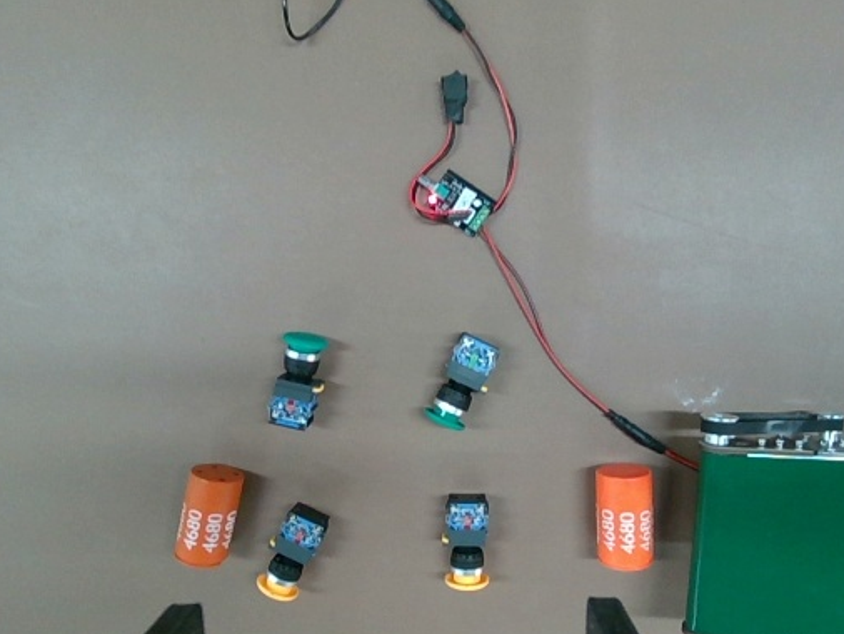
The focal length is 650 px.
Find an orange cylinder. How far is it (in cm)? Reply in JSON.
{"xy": [214, 484], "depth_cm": 54.4}
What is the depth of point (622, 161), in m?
0.53
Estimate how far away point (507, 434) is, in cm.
57.0
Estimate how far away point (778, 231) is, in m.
0.53
